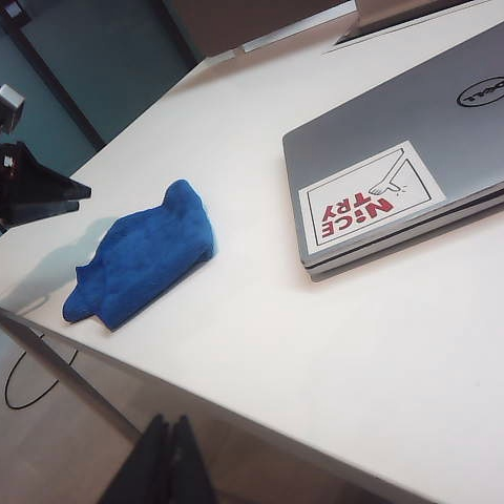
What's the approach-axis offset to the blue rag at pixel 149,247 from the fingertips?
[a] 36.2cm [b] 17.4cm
a
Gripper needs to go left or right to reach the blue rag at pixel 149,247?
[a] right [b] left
b
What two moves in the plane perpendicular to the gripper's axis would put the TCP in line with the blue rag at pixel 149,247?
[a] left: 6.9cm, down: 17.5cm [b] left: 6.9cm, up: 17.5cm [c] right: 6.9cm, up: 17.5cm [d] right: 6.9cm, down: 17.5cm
a
